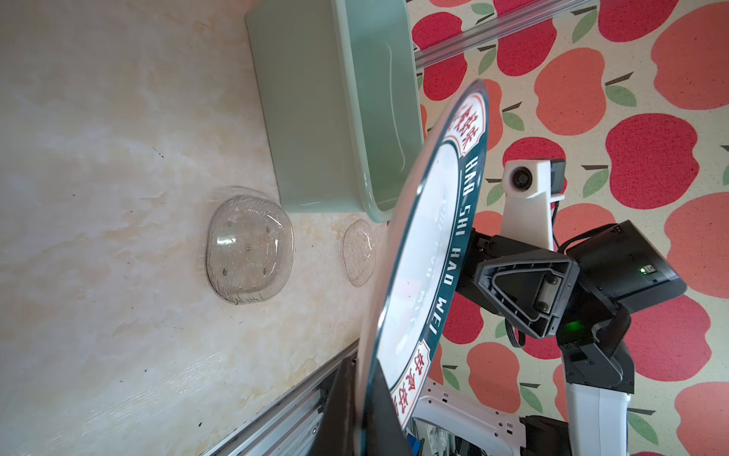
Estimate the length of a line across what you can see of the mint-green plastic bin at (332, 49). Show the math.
True size ≈ 29.3 cm
Opposite edges: (264, 117), (418, 100)
Size in pixels = √((418 − 264)² + (117 − 100)²) = 155 px
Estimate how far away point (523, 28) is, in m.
0.648
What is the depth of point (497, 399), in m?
0.712
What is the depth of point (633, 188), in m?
0.551
